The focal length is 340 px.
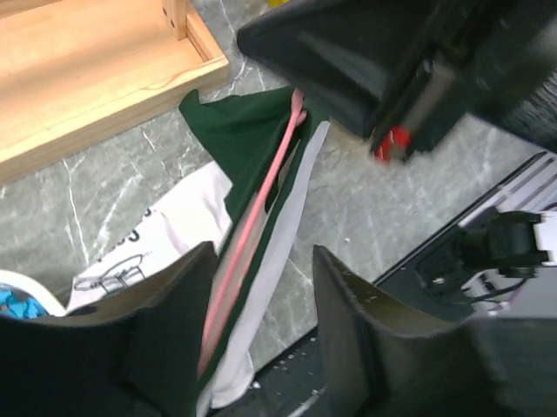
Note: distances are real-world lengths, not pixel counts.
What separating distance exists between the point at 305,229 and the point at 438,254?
221 mm

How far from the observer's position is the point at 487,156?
0.622m

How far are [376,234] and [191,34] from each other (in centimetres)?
41.5

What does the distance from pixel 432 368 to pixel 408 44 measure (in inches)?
4.90

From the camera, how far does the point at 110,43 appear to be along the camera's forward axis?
49.8 centimetres

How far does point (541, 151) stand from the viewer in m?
0.658

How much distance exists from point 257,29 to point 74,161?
15.88 inches

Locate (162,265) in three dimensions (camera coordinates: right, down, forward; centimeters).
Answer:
(-14.3, 6.8, 42.3)

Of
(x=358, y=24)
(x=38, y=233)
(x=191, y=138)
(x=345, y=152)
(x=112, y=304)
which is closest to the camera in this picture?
(x=112, y=304)

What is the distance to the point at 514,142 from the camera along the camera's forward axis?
646mm

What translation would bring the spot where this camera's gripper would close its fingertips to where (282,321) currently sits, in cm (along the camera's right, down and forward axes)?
(1.3, 13.7, 32.3)

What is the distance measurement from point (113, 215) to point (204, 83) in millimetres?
225

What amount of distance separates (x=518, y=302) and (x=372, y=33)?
611 millimetres

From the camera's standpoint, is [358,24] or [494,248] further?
[494,248]

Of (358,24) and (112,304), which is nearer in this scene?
(112,304)

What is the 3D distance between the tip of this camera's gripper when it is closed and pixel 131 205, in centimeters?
36.6

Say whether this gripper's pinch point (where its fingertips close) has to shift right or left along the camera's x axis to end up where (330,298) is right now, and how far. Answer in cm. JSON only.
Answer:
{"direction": "right", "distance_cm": 2.1}

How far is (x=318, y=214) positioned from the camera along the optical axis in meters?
0.519

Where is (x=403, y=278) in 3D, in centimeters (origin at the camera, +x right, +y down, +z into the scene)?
(19.5, 10.5, 52.5)

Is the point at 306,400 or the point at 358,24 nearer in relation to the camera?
the point at 358,24

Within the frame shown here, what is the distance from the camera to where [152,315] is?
0.076 metres

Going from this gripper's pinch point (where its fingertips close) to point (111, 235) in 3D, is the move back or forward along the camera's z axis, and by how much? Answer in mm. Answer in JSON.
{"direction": "forward", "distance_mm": 297}

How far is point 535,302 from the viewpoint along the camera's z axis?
57.5 cm

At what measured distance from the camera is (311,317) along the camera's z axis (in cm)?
48.3

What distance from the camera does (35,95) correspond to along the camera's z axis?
458 millimetres

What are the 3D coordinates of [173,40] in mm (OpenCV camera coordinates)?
(-160, -263, 522)

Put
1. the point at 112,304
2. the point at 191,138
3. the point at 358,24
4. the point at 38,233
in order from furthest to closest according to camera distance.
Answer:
the point at 191,138 > the point at 38,233 > the point at 358,24 > the point at 112,304
